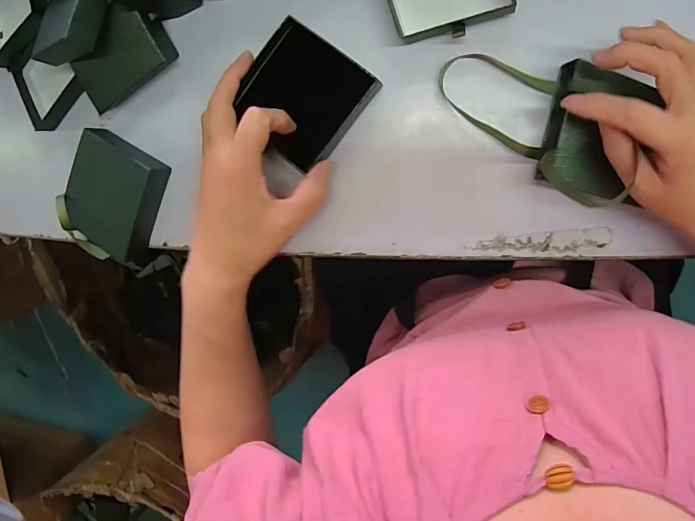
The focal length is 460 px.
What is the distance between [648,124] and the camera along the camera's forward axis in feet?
0.70

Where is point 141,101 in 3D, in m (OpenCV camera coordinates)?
(-0.197, -0.139, 0.381)

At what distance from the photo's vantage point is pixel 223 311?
1.126 feet

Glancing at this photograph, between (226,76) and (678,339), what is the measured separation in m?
0.36

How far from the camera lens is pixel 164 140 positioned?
387mm

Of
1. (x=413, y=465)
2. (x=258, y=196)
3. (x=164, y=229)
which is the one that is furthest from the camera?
(x=164, y=229)

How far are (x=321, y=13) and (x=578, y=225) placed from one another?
27.2 cm

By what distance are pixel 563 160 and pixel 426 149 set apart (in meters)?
0.11

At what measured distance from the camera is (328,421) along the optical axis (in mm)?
278

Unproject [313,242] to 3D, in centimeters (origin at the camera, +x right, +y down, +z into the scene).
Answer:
(-2.8, -1.4, 38.1)

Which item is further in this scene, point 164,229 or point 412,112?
point 164,229

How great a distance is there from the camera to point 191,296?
0.34 meters

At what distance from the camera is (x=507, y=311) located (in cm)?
31.6

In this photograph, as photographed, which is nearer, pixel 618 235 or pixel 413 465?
pixel 413 465

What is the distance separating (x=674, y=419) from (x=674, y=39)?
22.6 cm

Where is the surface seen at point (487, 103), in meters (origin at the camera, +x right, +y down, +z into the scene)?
(0.106, -0.120, 0.328)

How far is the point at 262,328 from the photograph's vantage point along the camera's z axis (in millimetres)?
1038

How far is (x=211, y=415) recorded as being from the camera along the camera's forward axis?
1.199 feet

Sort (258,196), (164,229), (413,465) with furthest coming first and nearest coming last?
(164,229)
(258,196)
(413,465)

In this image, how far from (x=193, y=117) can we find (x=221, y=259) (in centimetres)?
13.5

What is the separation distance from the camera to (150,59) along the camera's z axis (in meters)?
0.34

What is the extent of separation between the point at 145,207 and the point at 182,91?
0.11 m
